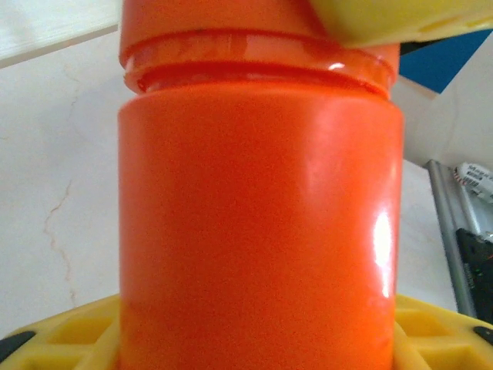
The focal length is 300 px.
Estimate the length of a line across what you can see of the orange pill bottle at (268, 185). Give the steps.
Physical span ≈ 5.4 cm
Endpoints: (119, 185), (400, 185)
Span in the image = 400 − 119 = 281 px
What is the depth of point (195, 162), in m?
0.048
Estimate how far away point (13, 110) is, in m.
0.382
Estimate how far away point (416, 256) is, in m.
0.425
